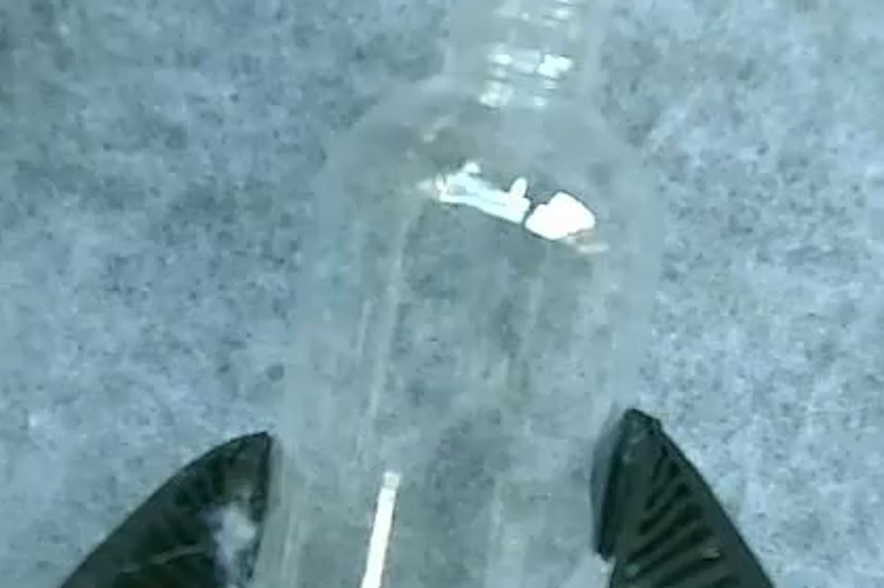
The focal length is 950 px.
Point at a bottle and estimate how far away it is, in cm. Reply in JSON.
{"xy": [467, 325], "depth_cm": 12.6}
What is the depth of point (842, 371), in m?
0.139
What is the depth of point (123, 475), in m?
0.132
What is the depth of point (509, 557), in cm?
13.1
